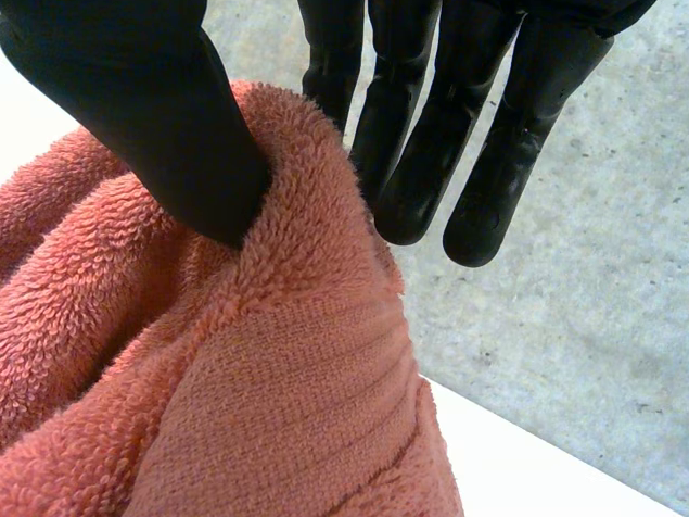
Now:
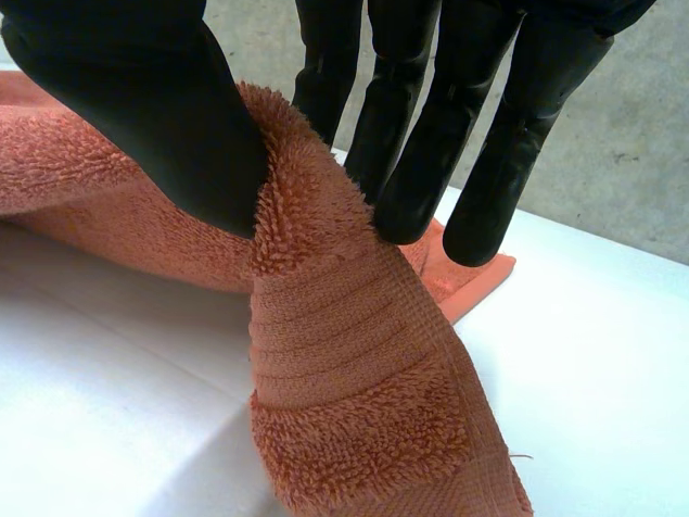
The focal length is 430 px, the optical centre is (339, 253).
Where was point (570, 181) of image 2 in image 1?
[591, 420]
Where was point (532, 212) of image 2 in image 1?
[552, 443]
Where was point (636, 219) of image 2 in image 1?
[663, 475]
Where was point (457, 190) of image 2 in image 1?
[477, 407]
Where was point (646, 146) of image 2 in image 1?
[669, 401]
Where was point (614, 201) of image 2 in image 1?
[639, 450]
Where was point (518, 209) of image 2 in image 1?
[538, 437]
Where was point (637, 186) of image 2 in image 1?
[662, 440]
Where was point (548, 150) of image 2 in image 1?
[570, 385]
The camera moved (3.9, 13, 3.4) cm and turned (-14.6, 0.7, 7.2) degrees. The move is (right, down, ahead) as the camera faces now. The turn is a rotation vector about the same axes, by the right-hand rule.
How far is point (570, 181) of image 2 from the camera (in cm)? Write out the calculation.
Same point in image 1: (591, 420)
Lens distortion: small
Corrected for the turn = (591, 420) rotated by (14.6, -0.7, -7.2) degrees = (582, 273)
Disparity in y = 273 - 181 = 92 px
Pixels from centre = 273 - 253 = 20 px
Depth = (focal length × move down - pixels from centre × move ahead) / disparity = (430 × 13 - 20 × 3.4) / 92 = (5590 - 68) / 92 = 5522 / 92 = 60.0 cm
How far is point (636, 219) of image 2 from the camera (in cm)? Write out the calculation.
Same point in image 1: (663, 475)
Lens distortion: small
Corrected for the turn = (663, 475) rotated by (14.6, -0.7, -7.2) degrees = (646, 312)
Disparity in y = 312 - 219 = 93 px
Pixels from centre = 312 - 253 = 59 px
Depth = (focal length × move down - pixels from centre × move ahead) / disparity = (430 × 13 - 59 × 3.4) / 93 = (5590 - 200.6) / 93 = 5389.4 / 93 = 58.0 cm
